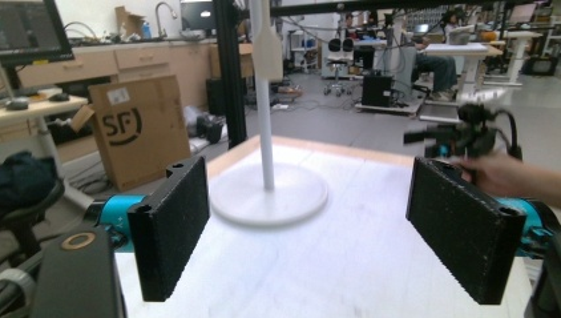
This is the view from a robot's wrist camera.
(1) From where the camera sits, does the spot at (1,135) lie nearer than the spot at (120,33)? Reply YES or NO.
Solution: YES
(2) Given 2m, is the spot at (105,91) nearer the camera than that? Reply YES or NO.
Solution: YES
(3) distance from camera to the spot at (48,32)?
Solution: 1.52m
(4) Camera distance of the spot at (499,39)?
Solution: 3.77m
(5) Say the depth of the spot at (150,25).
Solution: 3.19m
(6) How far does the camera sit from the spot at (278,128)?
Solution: 2.97m
